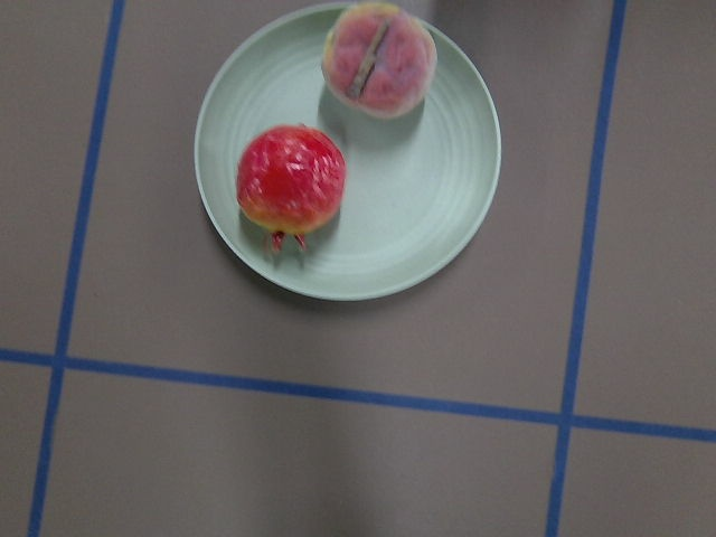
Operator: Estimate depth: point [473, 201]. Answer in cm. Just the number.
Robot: 38
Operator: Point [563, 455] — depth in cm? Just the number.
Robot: 38
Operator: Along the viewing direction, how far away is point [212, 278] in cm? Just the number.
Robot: 40
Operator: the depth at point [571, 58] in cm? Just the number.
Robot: 37
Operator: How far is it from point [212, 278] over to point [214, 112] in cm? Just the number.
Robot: 12
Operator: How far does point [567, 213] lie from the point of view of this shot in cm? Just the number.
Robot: 37
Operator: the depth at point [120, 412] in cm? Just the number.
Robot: 40
